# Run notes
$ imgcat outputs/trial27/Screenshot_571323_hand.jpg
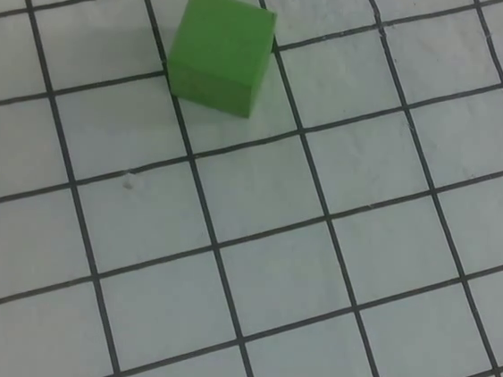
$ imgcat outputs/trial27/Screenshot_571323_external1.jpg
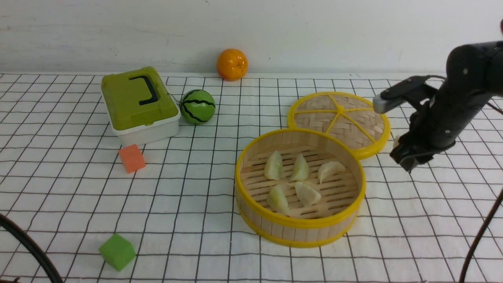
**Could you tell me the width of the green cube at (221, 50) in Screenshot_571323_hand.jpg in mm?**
38 millimetres

